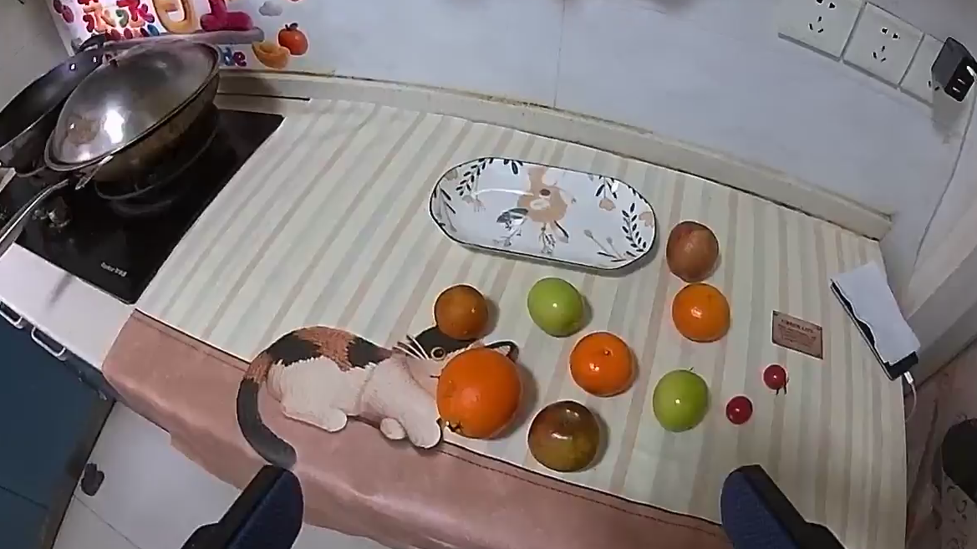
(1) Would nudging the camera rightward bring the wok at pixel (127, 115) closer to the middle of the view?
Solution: no
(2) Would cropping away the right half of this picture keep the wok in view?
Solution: yes
